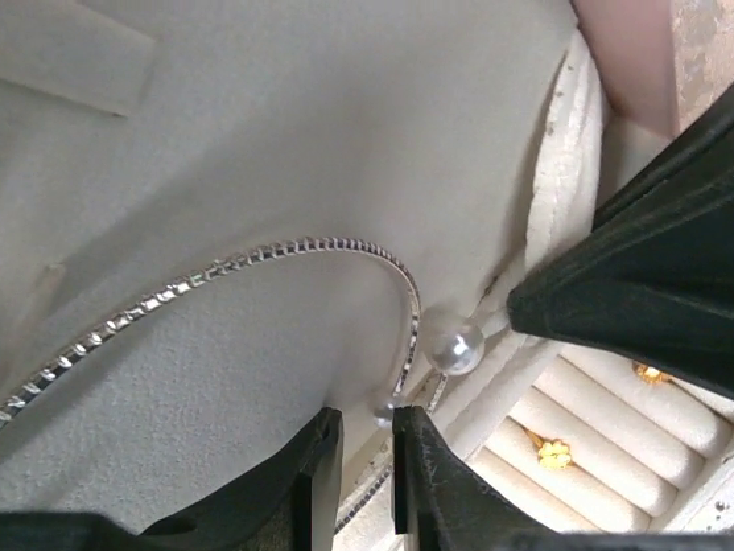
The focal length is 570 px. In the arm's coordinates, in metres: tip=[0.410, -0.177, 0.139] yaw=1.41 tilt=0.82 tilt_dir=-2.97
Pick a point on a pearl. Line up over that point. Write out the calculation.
Pearl: at (450, 333)
Where the gripper would land: (382, 413)
Error right in the image ≈ 0.016 m
Error up in the image ≈ 0.021 m
Image right, in the arm's axes = (cos(yaw), sin(yaw)) = (cos(1.41), sin(1.41)) = (0.160, 0.987)
Image up, in the arm's axes = (-sin(yaw), cos(yaw)) = (-0.987, 0.160)
Move = error right × image right + error up × image up = 0.016 × (0.160, 0.987) + 0.021 × (-0.987, 0.160) = (-0.018, 0.019) m
Goal = tip + move = (0.410, -0.177) + (-0.018, 0.019) = (0.392, -0.158) m
Distance to move = √((-0.018)² + 0.019²) = 0.026 m
Lined up before the move (within 0.02 m)? 0.026 ≥ 0.02, so no
